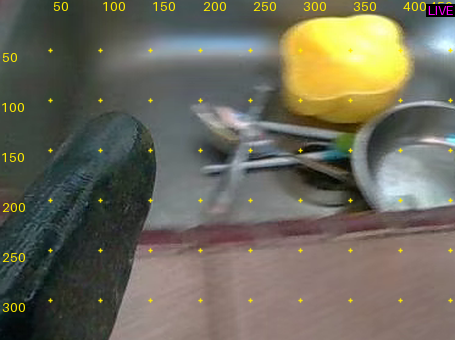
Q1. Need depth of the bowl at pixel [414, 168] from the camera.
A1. 38.1 centimeters

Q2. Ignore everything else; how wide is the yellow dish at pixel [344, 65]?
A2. 10.9 centimeters

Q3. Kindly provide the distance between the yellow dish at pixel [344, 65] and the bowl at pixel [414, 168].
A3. 10.1 centimeters

